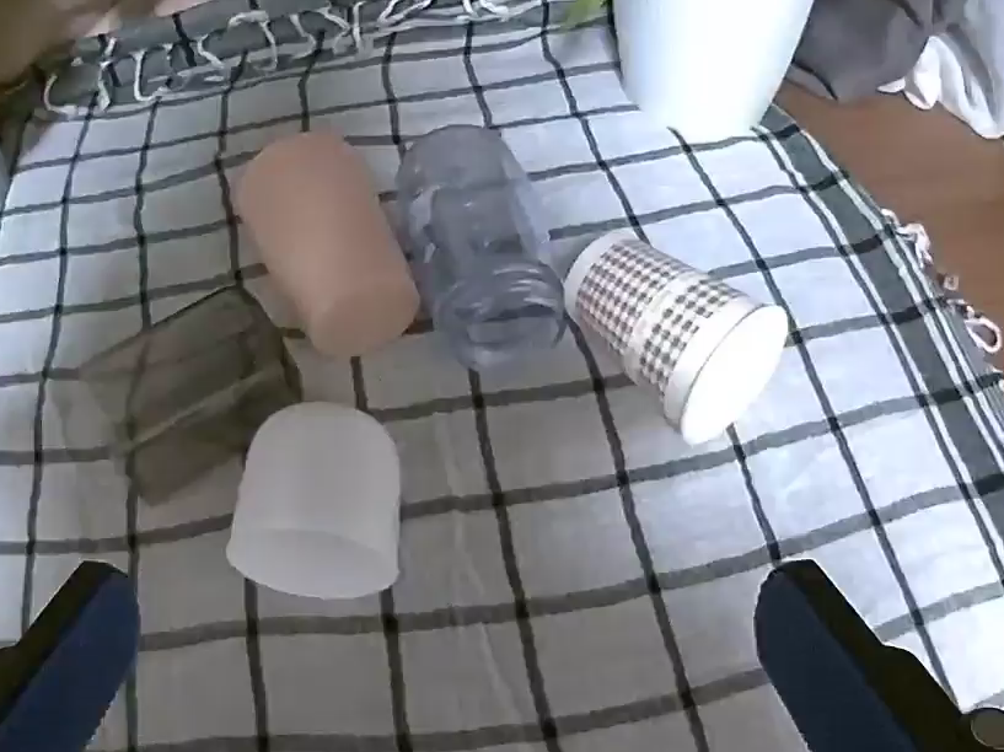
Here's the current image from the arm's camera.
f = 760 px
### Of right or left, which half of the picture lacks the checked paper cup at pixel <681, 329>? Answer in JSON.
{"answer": "left"}

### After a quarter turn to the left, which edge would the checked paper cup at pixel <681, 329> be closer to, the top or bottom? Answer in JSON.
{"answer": "top"}

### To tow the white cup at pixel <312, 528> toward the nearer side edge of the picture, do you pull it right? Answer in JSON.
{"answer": "no"}

